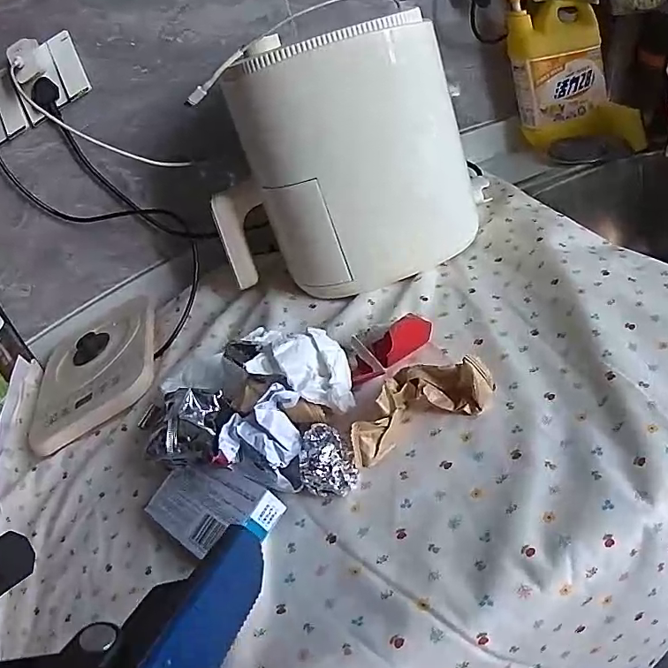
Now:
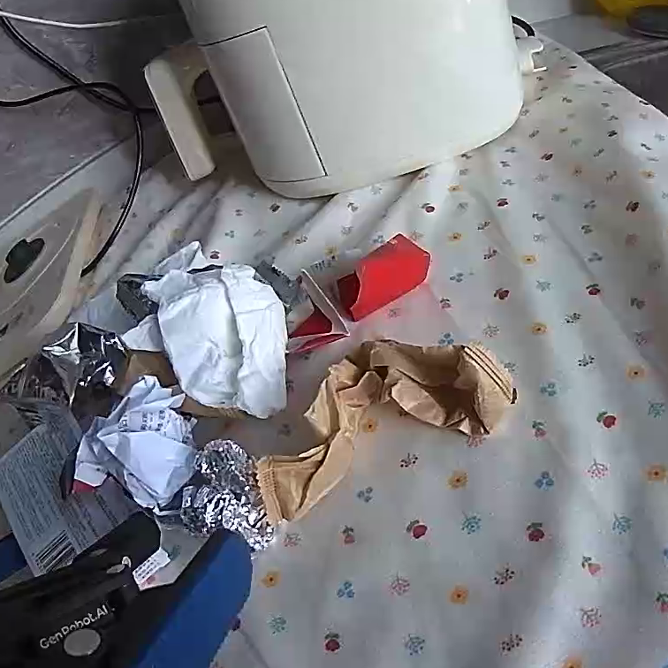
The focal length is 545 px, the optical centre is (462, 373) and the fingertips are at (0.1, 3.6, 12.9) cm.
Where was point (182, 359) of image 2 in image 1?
[293, 374]
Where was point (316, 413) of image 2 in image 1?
[382, 401]
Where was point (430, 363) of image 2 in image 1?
[442, 376]
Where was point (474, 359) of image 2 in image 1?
[471, 365]
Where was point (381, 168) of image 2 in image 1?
[388, 275]
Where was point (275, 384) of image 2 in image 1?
[349, 393]
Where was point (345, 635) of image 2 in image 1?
[408, 528]
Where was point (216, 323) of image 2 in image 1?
[310, 357]
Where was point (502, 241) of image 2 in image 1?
[475, 313]
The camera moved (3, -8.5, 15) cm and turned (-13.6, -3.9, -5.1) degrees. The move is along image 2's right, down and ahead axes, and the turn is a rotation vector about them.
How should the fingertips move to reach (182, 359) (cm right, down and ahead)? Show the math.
Same point in image 1: (293, 374)
Lens distortion: too large to triangulate
Depth ≈ 21.1 cm
Right of the camera ≈ -12.0 cm
Down from the camera ≈ -0.6 cm
Offset = (right, down, depth) − fingertips = (-12.0, -0.6, 21.1) − (0.1, 3.6, 12.9) = (-12.1, -4.2, 8.2) cm
Would the fingertips close on that exact spot? no
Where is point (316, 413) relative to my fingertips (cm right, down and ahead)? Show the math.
Same point in image 1: (382, 401)
Lens distortion: small
With the camera's turn undone = (382, 401) rotated by (13.6, 3.9, 5.1) degrees = (422, 265)
Shift in y = 265 − 413 = -148 px
Pixels from centre = 265 − 373 = -108 px
Depth = (focal length × move down − pixels from centre × move ahead) / shift = (545 × (-8.5) − (-108) × 15) / (-148) = (-4632.5 − (-1620)) / (-148) = -3012.5 / (-148) = 20.4 cm
Right of the camera ≈ -5.6 cm
Down from the camera ≈ 1.5 cm
Offset = (right, down, depth) − fingertips = (-5.6, 1.5, 20.4) − (0.1, 3.6, 12.9) = (-5.7, -2.1, 7.5) cm
Would the fingertips close on that exact spot? no
